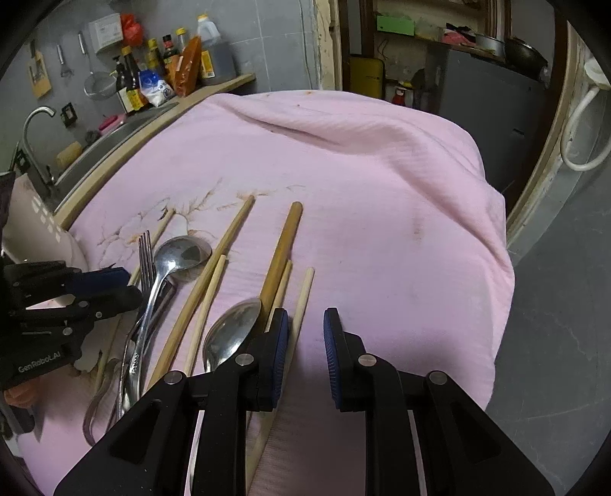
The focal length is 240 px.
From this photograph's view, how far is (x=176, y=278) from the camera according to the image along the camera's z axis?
150mm

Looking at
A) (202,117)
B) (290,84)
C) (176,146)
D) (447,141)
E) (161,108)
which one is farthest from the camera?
(290,84)

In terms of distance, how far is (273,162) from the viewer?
0.693ft

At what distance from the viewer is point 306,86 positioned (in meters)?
0.553

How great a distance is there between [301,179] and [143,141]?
387 millimetres

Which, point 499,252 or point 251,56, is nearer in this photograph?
point 499,252

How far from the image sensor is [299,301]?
0.132 m

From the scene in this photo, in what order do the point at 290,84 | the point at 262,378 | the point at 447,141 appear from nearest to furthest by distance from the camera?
1. the point at 262,378
2. the point at 447,141
3. the point at 290,84

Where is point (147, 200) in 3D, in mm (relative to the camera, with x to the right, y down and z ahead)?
(-169, -59, 210)

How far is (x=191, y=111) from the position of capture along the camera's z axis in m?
0.344

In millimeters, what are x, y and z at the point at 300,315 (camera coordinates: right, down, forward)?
(-1, 33, 126)

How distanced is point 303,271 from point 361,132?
13.8 centimetres

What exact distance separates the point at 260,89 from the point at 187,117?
392 millimetres

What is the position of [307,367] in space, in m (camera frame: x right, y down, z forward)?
(0.002, 0.057, 0.109)

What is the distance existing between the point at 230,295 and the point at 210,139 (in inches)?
8.71

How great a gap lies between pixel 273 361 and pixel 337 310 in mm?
55

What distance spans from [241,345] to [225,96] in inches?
14.68

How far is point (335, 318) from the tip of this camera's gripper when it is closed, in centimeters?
2.6

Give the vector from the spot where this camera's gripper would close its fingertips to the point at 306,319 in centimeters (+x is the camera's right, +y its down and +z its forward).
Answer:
(0.1, -0.1, -0.5)

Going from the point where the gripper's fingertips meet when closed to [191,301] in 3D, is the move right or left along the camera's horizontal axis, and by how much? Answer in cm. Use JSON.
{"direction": "left", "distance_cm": 7.2}

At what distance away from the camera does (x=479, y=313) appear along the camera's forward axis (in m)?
0.109

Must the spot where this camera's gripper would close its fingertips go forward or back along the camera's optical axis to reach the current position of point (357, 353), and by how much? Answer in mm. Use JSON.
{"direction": "back", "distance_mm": 46}

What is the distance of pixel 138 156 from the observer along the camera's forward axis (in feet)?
0.934

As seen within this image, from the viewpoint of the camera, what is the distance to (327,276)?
0.454 ft

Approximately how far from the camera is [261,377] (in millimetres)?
70

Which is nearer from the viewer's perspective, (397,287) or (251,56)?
(397,287)

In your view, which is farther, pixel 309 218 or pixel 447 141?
pixel 447 141
